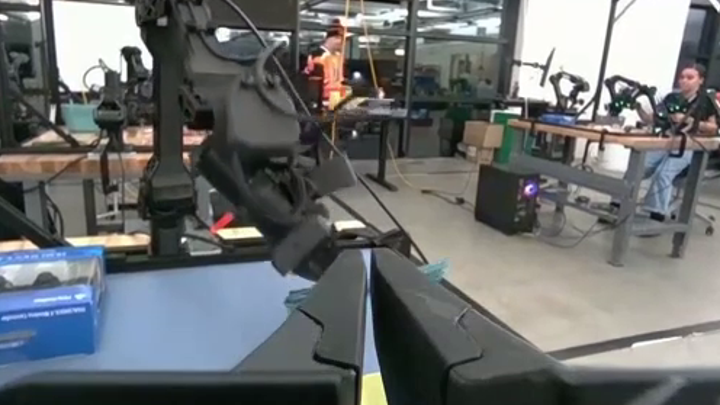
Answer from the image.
Given 0.8 metres, is the point at (6,341) nearer the camera than that?
Answer:
Yes.
For the point at (607,137) and the point at (398,234), whose distance to the camera is larger? Reply in plain English.
Answer:
the point at (607,137)
Depth check: which is nearer the camera, the point at (601,362) or the point at (667,227)? Reply in plain English.
Answer:
The point at (601,362), by the look of it.
What distance separates the point at (428,12) from the camera? Reply in plain English.
Answer:
Around 4.99 metres.
What's the range from the camera to the point at (681,128)? Reply in plain English.
Answer:
It's 3.00 metres away.
What's the spatial distance between the point at (607,137) and the point at (6,341)? Reply in plain English.
Answer:
Around 3.13 metres.
